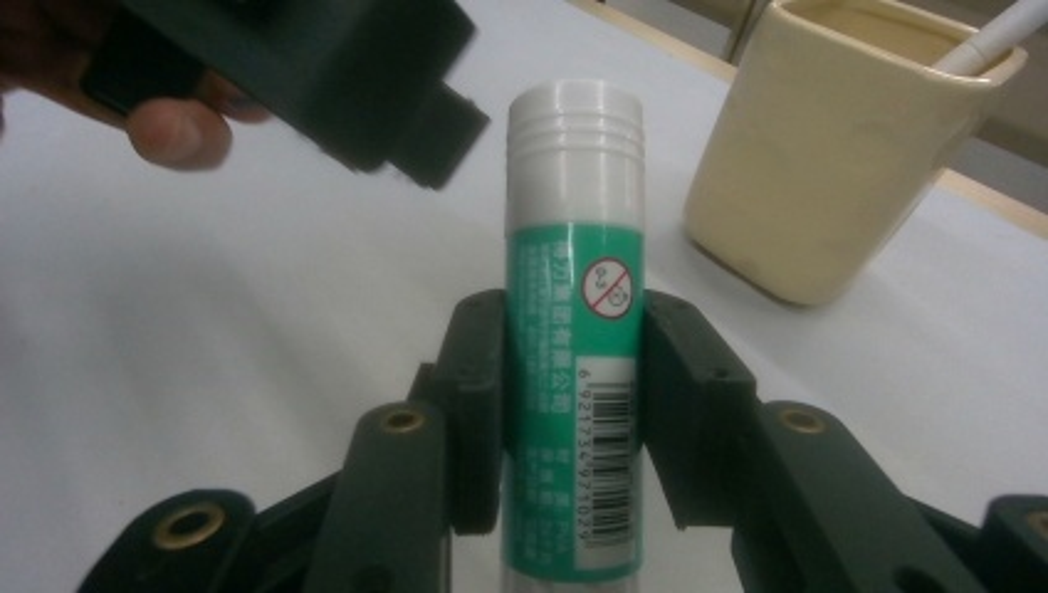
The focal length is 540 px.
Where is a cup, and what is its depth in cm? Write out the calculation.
Location: (846, 124)
Opposite edges: (743, 63), (920, 192)
Apparent span = √((920 - 743)² + (192 - 63)²) = 219 px
True span ≈ 8.4 cm
Depth = focal length · true span / apparent span = 540 · 8.4 / 219 = 20.7 cm
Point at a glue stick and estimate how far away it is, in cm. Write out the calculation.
Location: (577, 134)
Opposite edges: (509, 336), (638, 338)
Apparent span = √((638 - 509)² + (338 - 336)²) = 129 px
True span ≈ 1.9 cm
Depth = focal length · true span / apparent span = 540 · 1.9 / 129 = 8.0 cm
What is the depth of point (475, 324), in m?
0.079
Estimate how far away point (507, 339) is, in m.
0.081
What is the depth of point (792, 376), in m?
0.223
